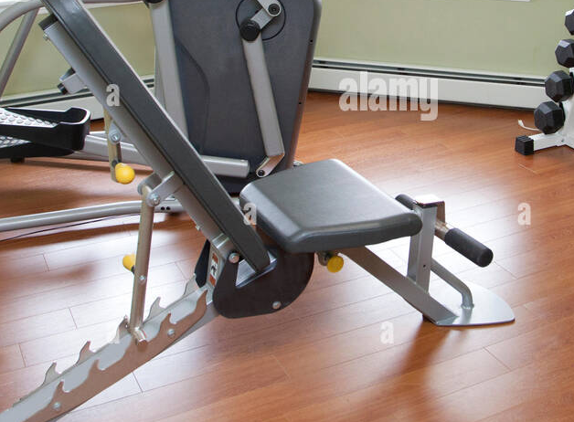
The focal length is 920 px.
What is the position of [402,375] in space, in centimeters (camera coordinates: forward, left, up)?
(230, -29, -41)

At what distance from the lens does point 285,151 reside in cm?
304

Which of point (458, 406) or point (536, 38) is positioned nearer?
point (458, 406)

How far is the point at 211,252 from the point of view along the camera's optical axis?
2.15 m

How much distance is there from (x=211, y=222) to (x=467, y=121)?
2.27 metres

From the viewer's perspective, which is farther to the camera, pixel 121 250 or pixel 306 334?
pixel 121 250

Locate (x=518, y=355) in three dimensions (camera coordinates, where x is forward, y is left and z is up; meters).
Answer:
(2.36, -0.60, -0.37)

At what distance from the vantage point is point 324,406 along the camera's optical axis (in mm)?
2208

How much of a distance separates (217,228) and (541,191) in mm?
1671

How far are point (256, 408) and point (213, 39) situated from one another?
1242 mm

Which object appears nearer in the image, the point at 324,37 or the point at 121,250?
the point at 121,250

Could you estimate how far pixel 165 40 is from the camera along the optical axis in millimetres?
2931

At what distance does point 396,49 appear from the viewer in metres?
4.29

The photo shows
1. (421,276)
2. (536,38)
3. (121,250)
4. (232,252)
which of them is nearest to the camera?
(232,252)

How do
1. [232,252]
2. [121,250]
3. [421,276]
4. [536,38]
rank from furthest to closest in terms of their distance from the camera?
[536,38], [121,250], [421,276], [232,252]

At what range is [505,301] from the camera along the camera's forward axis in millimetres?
2599

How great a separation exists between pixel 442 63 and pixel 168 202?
1.66m

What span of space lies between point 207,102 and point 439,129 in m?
1.32

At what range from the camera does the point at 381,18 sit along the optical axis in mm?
4271

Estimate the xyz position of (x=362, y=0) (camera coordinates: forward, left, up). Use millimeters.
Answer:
(4278, -353, 993)

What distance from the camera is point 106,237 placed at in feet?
10.2

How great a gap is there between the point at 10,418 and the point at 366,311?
0.97 meters

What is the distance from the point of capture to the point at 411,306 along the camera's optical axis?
8.36 feet
